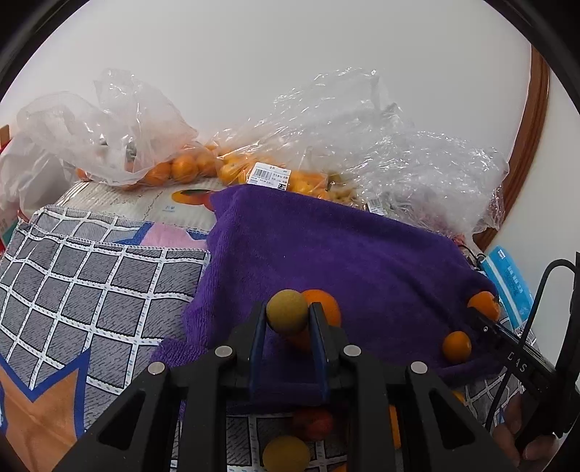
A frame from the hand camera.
(1) Drawing a vertical line through the small orange at (x=456, y=348), how many of the small yellow-brown fruit at (x=286, y=308) and the small orange at (x=456, y=348) lie strictly to its right in the picture: one or none?
Solution: none
(2) If this photo were flipped top to bottom, would the small yellow-brown fruit at (x=286, y=308) appear to the left or right of the small orange at (x=456, y=348)?
Solution: left
